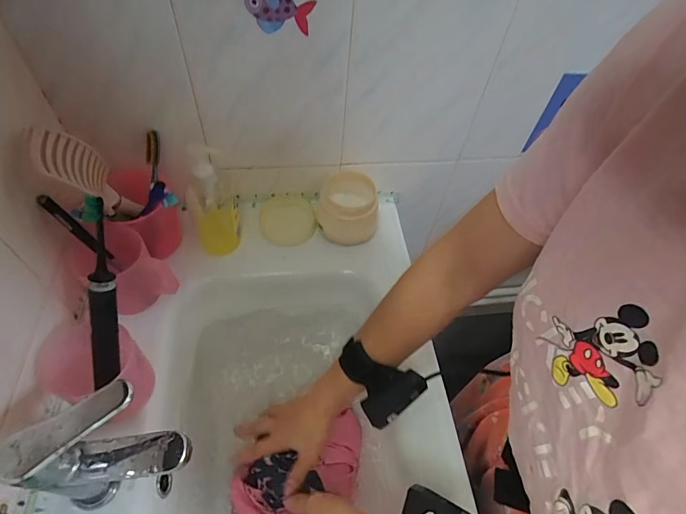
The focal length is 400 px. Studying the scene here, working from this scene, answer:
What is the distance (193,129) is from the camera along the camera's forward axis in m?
0.55

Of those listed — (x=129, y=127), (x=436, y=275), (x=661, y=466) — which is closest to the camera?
(x=661, y=466)

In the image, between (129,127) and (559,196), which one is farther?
(129,127)

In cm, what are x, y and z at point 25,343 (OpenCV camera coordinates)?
(-34.8, 9.5, 44.1)

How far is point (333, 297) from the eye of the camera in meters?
0.63

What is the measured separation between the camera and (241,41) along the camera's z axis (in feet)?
1.54

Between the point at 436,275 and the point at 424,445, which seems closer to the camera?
the point at 436,275

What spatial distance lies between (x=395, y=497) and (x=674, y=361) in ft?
1.29

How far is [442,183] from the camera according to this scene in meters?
0.70

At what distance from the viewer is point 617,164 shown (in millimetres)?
220

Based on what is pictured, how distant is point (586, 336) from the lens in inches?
9.16

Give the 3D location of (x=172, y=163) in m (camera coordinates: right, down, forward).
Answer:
(-0.241, -0.132, 0.571)

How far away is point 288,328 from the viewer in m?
0.63

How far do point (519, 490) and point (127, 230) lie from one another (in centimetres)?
53.4

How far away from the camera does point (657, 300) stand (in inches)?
7.91

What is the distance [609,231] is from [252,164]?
0.49 m

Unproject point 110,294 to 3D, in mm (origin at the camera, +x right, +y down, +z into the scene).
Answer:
(-233, 37, 403)

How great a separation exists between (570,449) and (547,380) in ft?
0.14

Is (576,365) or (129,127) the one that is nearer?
(576,365)

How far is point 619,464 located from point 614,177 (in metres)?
0.15

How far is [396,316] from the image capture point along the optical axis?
41.1 centimetres

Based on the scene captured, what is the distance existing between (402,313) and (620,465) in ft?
0.73

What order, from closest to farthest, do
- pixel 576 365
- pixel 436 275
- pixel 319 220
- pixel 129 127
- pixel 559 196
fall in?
pixel 576 365 → pixel 559 196 → pixel 436 275 → pixel 129 127 → pixel 319 220
